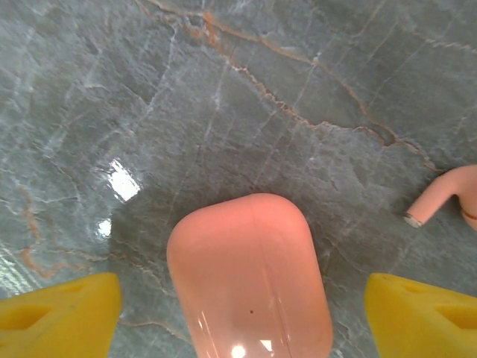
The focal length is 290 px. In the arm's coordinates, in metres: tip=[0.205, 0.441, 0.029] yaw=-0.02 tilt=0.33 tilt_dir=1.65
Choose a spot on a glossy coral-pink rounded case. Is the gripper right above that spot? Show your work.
Glossy coral-pink rounded case: at (250, 261)
Spot straight below the gripper: (242, 286)
Gap right in the picture ≈ 0.002 m
Gap up in the picture ≈ 0.012 m
Picture right, in the arm's axes = (cos(yaw), sin(yaw)) = (cos(-0.02), sin(-0.02)) = (1.000, -0.020)
Picture up, in the arm's axes = (-sin(yaw), cos(yaw)) = (0.020, 1.000)
Move = gap right × picture right + gap up × picture up = 0.002 × (1.000, -0.020) + 0.012 × (0.020, 1.000) = (0.002, 0.012) m
New position = tip + move = (0.205, 0.441) + (0.002, 0.012) = (0.207, 0.453) m
Length of the move = √(0.002² + 0.012²) = 0.012 m
Lined up (within 0.02 m)? 0.012 < 0.02, so yes
